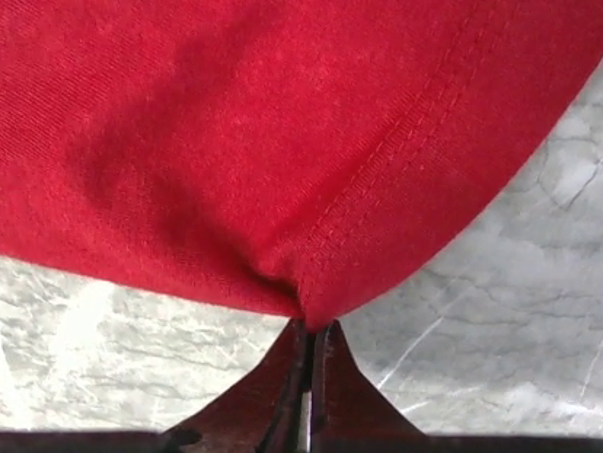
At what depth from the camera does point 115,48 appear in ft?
0.385

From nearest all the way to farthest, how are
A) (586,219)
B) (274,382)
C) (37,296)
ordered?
(274,382) → (586,219) → (37,296)

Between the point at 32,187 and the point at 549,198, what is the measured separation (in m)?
0.115

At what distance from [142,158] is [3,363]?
89 mm

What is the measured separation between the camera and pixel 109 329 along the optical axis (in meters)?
0.160

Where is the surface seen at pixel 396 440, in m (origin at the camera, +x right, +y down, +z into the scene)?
(0.006, 0.013, 0.033)

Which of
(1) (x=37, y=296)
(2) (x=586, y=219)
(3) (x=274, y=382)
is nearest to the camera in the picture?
(3) (x=274, y=382)

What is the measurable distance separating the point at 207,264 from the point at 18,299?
0.060 metres

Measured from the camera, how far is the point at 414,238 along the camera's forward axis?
12.8 cm

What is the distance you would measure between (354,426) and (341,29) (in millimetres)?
73

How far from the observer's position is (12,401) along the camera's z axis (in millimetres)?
182

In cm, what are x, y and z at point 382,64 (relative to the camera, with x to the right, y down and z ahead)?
(1.6, -3.2, 11.3)

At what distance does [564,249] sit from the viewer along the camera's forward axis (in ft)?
0.421

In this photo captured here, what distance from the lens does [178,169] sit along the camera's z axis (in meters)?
0.130

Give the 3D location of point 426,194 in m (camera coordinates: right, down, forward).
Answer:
(0.027, -0.007, 0.122)

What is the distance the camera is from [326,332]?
0.419ft

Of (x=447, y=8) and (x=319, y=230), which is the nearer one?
(x=447, y=8)

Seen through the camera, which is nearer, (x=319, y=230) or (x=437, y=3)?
(x=437, y=3)

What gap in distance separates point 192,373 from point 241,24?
0.098 m

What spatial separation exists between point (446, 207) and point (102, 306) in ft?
0.310

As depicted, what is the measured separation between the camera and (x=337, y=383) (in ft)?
0.312

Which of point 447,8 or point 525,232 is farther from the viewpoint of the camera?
point 525,232

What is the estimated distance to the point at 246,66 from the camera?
0.384ft
